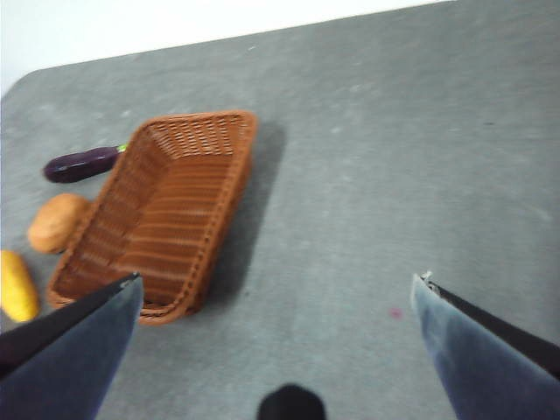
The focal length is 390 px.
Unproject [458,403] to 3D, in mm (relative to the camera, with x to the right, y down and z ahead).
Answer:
(46, 53, 107)

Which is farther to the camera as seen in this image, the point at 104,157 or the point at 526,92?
the point at 104,157

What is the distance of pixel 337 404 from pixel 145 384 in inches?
7.73

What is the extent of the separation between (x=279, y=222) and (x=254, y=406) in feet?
0.651

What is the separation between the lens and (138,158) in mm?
542

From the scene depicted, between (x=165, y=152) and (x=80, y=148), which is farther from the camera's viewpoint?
(x=80, y=148)

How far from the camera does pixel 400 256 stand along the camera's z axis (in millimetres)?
400

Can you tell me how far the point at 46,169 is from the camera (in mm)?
608

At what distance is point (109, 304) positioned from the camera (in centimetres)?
10.3

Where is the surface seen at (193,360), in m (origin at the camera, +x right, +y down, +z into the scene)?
(-0.094, 0.154, 0.401)

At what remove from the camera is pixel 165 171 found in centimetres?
58.0

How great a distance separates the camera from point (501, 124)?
0.461 m

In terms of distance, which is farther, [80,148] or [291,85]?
[80,148]

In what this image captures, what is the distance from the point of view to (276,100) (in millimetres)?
610

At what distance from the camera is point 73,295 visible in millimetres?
442

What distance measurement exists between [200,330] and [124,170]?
240 mm

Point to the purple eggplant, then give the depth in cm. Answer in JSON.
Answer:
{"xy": [80, 163], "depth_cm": 60.4}

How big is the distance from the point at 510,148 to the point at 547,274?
15.3 cm

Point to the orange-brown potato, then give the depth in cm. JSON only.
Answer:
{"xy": [57, 222], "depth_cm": 51.8}

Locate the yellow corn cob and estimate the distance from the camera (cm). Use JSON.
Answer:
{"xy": [17, 286], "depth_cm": 49.7}
